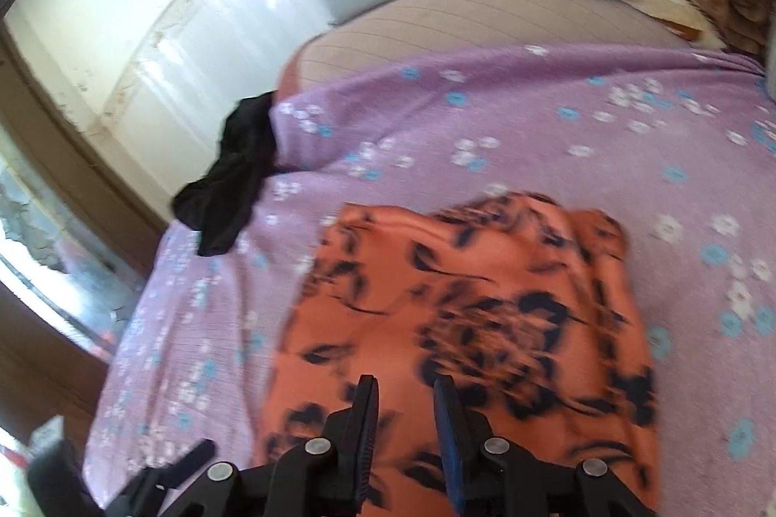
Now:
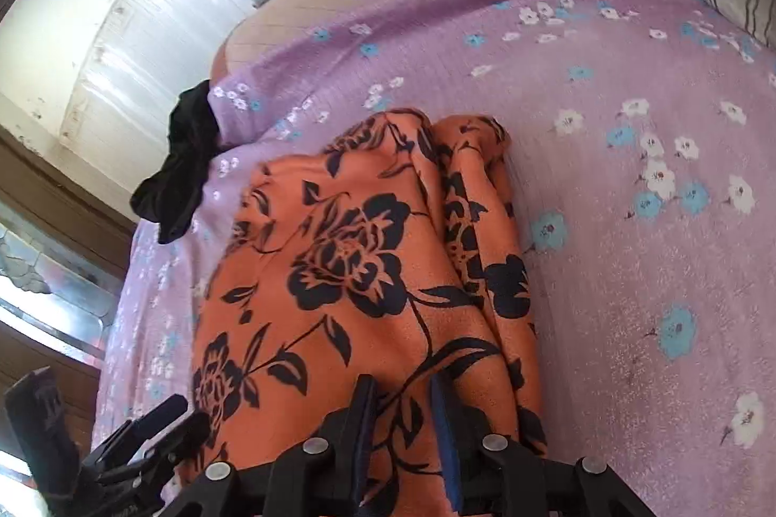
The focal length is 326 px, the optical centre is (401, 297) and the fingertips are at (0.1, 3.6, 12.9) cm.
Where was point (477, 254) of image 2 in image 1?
[614, 364]
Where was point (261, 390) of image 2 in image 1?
[392, 491]
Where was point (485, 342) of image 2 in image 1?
[622, 449]
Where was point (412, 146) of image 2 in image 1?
[562, 243]
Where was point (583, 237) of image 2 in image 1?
[681, 351]
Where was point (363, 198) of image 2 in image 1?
[511, 289]
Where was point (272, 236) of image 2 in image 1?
[366, 292]
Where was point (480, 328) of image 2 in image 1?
[620, 436]
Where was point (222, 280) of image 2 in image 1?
[298, 331]
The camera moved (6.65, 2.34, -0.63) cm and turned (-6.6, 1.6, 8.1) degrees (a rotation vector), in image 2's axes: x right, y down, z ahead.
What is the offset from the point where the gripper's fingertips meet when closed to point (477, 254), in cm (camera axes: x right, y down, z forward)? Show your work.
Match in image 1: (614, 364)
Lens distortion: too large to triangulate
Depth by eye: about 12.9 cm
Right of the camera = (x - centre x) * depth / focal length = (477 - 401) * 12.9 / 326 = 3.0 cm
Down from the camera = (y - centre y) * depth / focal length = (254 - 297) * 12.9 / 326 = -1.7 cm
Offset = (right, down, depth) - fingertips = (3.0, -1.7, 12.9) - (0.1, 3.6, 12.9) = (2.9, -5.3, 0.0) cm
Would the fingertips close on that exact spot? no
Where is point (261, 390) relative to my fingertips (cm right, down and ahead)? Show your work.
Match in image 1: (392, 491)
Lens distortion: too large to triangulate
Depth by eye: about 13.2 cm
Right of the camera: about -6.2 cm
Down from the camera: about 4.1 cm
Offset = (right, down, depth) - fingertips = (-6.2, 4.1, 13.2) - (0.1, 3.6, 12.9) = (-6.3, 0.5, 0.3) cm
Would the fingertips close on that exact spot? no
